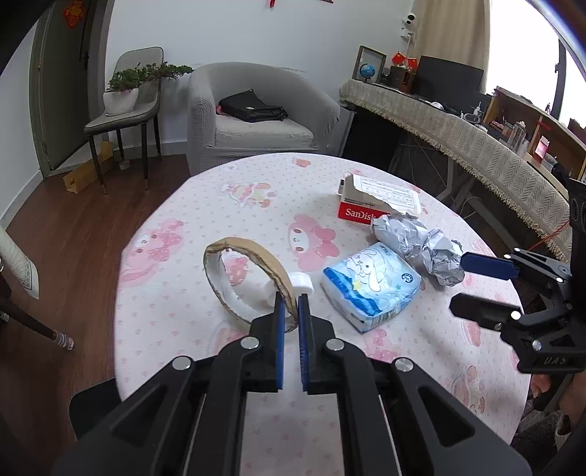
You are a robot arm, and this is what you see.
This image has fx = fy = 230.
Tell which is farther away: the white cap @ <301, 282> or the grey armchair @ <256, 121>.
the grey armchair
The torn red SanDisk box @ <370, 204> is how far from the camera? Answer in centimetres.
22.1 cm
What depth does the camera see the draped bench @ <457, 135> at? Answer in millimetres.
661 mm
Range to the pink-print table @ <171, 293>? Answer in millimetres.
139 mm
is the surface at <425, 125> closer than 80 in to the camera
yes
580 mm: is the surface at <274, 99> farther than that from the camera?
yes
